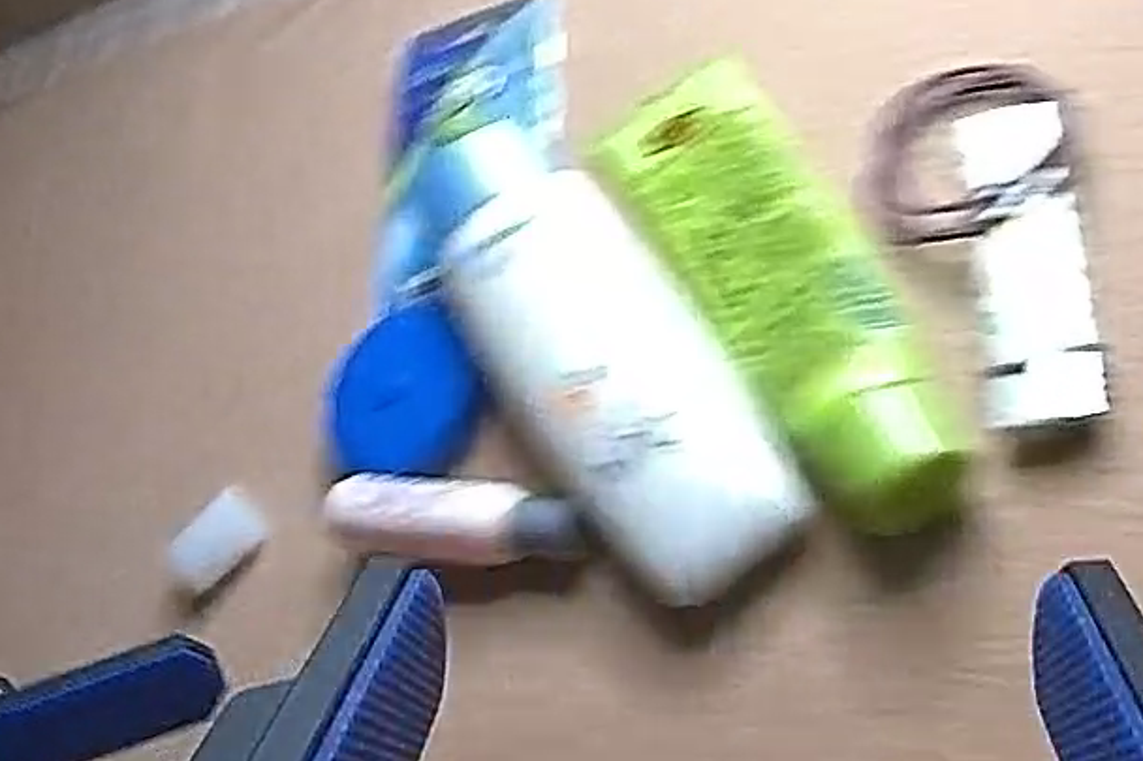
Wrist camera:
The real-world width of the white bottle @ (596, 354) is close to 1.9 inches.
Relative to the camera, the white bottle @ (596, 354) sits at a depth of 10.5 inches.
